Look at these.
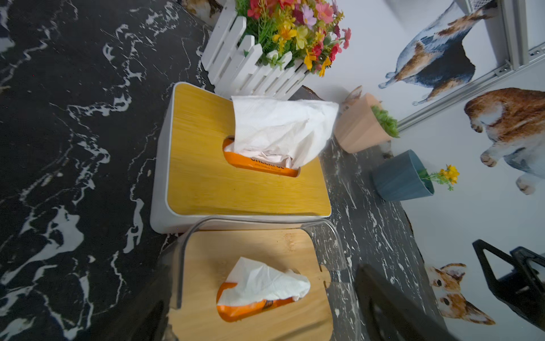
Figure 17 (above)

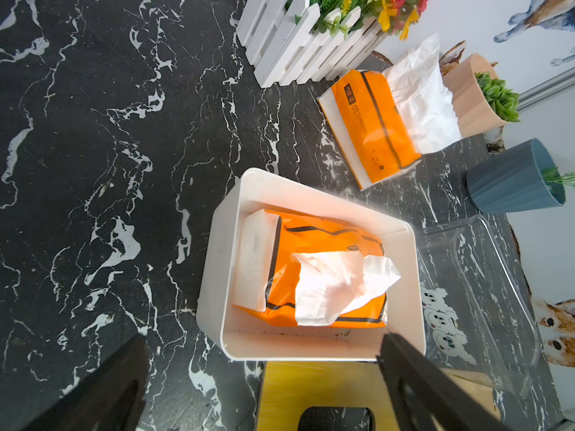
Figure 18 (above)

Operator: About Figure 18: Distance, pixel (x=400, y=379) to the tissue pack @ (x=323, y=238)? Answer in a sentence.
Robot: Pixel (x=400, y=379) and the tissue pack @ (x=323, y=238) are 150 millimetres apart.
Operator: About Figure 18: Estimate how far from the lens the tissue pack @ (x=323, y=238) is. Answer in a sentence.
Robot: In camera coordinates, the tissue pack @ (x=323, y=238) has a depth of 235 millimetres.
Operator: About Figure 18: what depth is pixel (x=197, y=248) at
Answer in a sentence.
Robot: Pixel (x=197, y=248) lies at roughly 242 millimetres from the camera.
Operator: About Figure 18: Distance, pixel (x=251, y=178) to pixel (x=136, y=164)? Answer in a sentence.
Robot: The straight-line distance between pixel (x=251, y=178) and pixel (x=136, y=164) is 127 millimetres.
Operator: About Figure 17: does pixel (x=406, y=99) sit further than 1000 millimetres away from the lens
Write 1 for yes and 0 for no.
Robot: 0
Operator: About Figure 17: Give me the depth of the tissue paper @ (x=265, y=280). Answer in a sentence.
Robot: The distance from the camera to the tissue paper @ (x=265, y=280) is 158 millimetres.
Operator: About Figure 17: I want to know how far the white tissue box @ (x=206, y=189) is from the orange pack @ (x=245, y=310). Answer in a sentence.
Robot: The real-world distance between the white tissue box @ (x=206, y=189) and the orange pack @ (x=245, y=310) is approximately 97 millimetres.
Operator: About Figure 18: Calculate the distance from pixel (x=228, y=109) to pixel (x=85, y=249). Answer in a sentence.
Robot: The real-world distance between pixel (x=228, y=109) and pixel (x=85, y=249) is approximately 212 millimetres.
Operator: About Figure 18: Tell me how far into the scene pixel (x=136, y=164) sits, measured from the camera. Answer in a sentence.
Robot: Pixel (x=136, y=164) is at a depth of 228 millimetres.
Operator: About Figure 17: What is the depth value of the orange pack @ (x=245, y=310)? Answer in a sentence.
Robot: The camera is separated from the orange pack @ (x=245, y=310) by 153 millimetres.
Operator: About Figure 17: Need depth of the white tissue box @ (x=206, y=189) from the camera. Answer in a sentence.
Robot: The camera sees the white tissue box @ (x=206, y=189) at a depth of 164 millimetres.
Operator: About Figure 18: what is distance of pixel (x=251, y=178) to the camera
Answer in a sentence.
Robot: The distance from the camera to pixel (x=251, y=178) is 198 millimetres.
